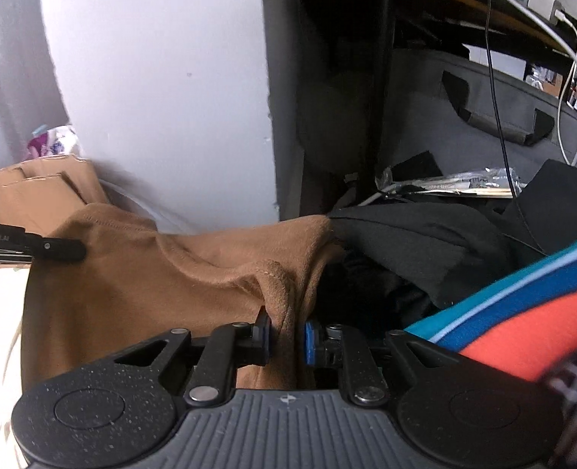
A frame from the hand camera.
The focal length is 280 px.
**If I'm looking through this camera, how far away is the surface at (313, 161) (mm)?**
~509 mm.

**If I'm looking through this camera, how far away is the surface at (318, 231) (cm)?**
~13.5 cm.

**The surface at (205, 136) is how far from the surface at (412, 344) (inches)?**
~9.0 in.

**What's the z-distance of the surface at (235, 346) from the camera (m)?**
~0.081 m.

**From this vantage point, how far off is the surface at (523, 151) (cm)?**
~25.1 cm.

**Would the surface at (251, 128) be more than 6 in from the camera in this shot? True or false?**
True.

